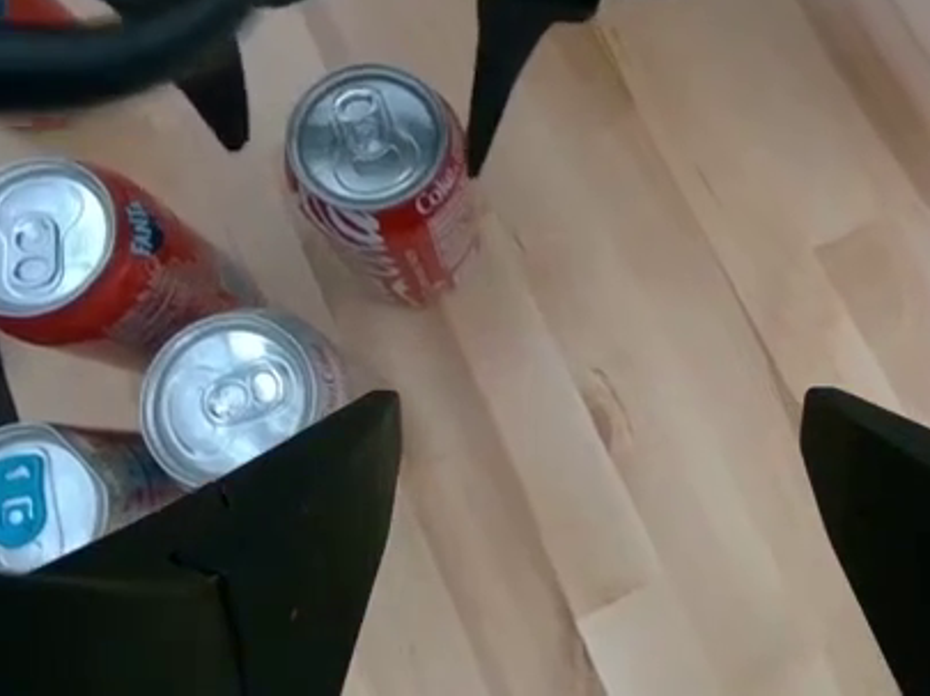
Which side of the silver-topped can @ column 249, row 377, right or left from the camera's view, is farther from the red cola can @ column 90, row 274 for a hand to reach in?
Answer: right
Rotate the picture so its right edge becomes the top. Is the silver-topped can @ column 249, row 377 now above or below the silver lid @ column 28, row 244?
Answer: above
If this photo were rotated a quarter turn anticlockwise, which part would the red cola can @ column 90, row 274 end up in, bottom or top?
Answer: bottom
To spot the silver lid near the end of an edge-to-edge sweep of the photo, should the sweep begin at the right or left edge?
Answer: right
